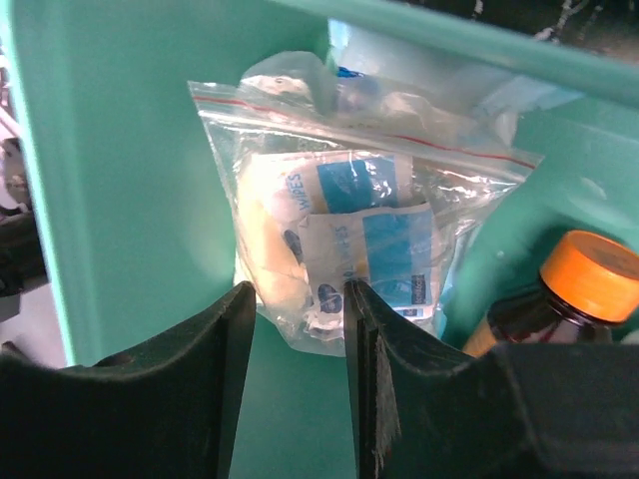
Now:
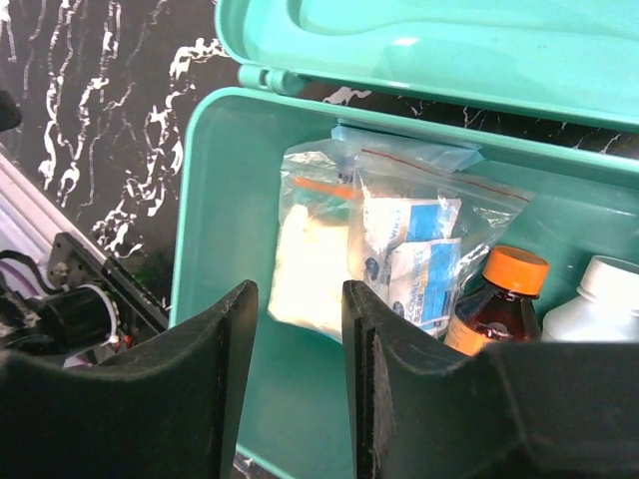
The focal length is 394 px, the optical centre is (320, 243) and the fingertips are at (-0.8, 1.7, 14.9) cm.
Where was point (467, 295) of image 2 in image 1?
[506, 299]
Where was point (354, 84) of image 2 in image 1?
out of view
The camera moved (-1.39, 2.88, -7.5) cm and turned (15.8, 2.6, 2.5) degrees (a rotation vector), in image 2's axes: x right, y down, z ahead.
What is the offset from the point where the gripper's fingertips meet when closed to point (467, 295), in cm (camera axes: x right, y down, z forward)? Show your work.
Match in image 1: (506, 299)
Lens distortion: small
Without the rotation = (506, 299) rotated by (-15.8, -2.6, -2.5) degrees = (503, 406)
Disparity in y = 406 − 295 = 111 px
Pixels from centre = 406 − 243 = 163 px
Depth = (focal length × move down − pixels from centre × move ahead) ÷ disparity = (394 × 2.88 − 163 × (-7.5)) ÷ 111 = (1134.72 − (-1222.5)) ÷ 111 = 2357.22 ÷ 111 = 21.2 cm
Right of the camera = (x − centre x) × depth ÷ focal length = (467 − 320) × 21.2 ÷ 394 = 7.9 cm
Down from the camera = (y − centre y) × depth ÷ focal length = (295 − 243) × 21.2 ÷ 394 = 2.8 cm
From the fingertips = (right, down, depth) − fingertips = (7.9, 2.8, 21.2) − (-0.8, 1.7, 14.9) = (8.7, 1.1, 6.3) cm
Between the fingers? no
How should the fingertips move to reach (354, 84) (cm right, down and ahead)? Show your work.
Match in image 1: out of view, so can't triangulate
Depth ≈ 13.6 cm
Right of the camera = (x − centre x) × depth ÷ focal length = (354 − 320) × 13.6 ÷ 394 = 1.2 cm
Down from the camera = (y − centre y) × depth ÷ focal length = (84 − 243) × 13.6 ÷ 394 = -5.5 cm
From the fingertips = (right, down, depth) − fingertips = (1.2, -5.5, 13.6) − (-0.8, 1.7, 14.9) = (2.0, -7.2, -1.3) cm
Between the fingers? no
